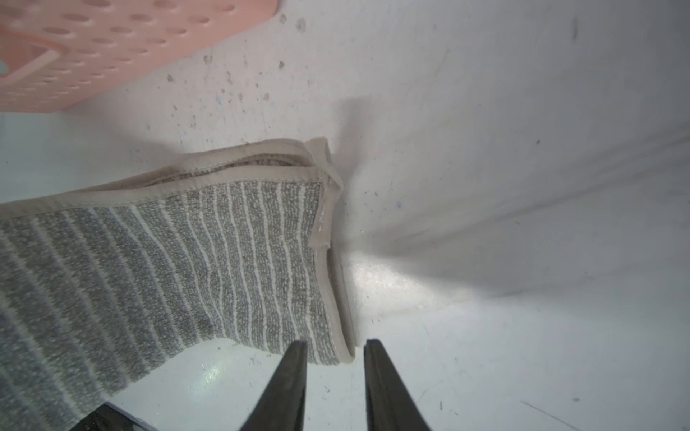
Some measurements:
The pink basket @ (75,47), left or right of the fingertips, and how much? Round it. Answer in a sentence.
=> Laterally, the pink basket lies away from the gripper tips by 5 in left.
What distance along the pointing axis separates the jaws from the pink basket? Round it. Answer in a sentence.
=> The approach depth from the fingertips to the pink basket is about 3 in.
Up or down in the image to point at the pink basket? Answer in a sentence.
=> In the gripper's camera frame, the direction toward the pink basket is up.
